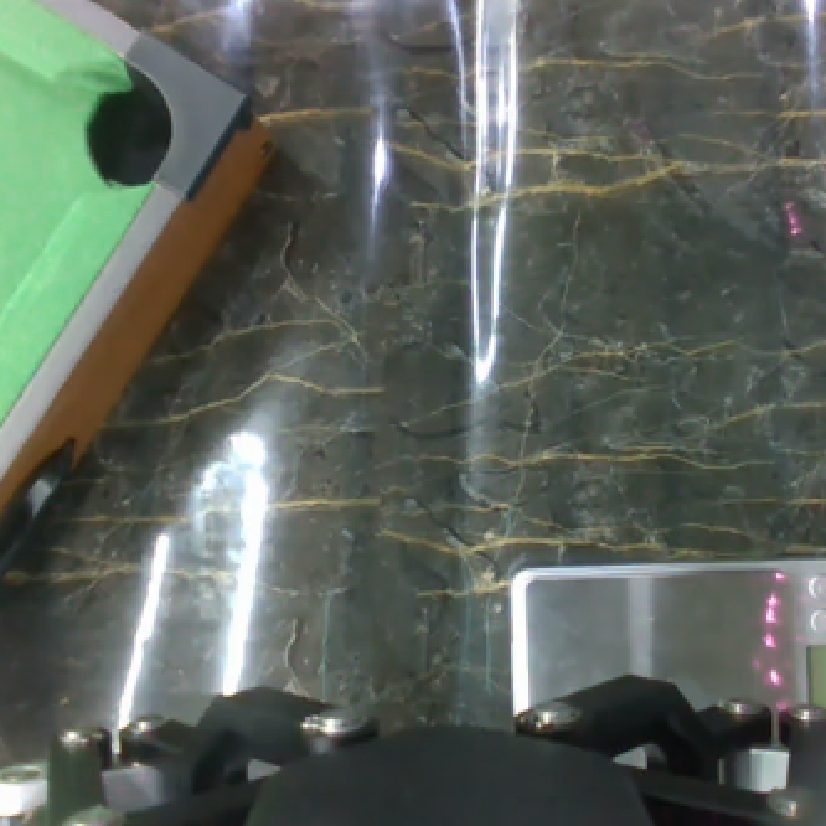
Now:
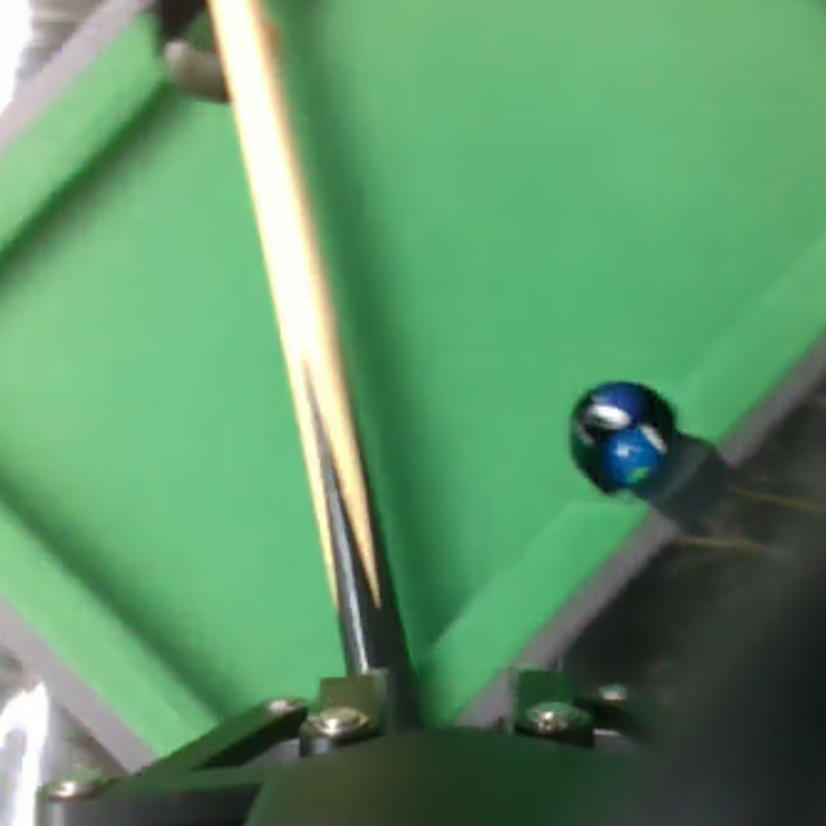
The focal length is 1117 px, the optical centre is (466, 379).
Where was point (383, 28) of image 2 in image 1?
out of view
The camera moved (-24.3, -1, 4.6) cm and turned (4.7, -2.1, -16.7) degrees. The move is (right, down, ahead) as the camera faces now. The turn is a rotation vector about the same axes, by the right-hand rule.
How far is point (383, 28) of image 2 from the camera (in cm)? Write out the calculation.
Match in image 1: out of view, so can't triangulate
Depth: about 33.6 cm
